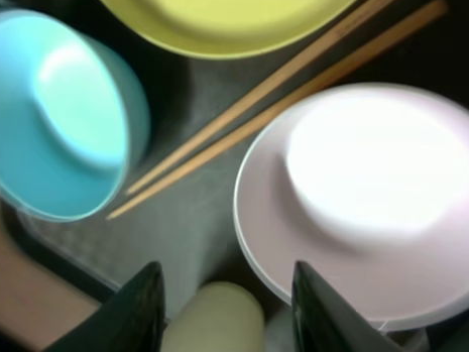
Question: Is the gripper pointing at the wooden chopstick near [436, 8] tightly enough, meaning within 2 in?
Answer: no

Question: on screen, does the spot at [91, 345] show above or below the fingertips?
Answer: In the picture, the spot at [91, 345] is below the fingertips.

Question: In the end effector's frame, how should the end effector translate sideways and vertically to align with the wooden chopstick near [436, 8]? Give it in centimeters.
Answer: Shift 10.1 cm right and 7.7 cm up.

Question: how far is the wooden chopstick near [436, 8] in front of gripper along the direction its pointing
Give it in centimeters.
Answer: 10.3 cm in the pointing direction.

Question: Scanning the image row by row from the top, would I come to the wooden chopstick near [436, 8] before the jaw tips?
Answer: Yes.

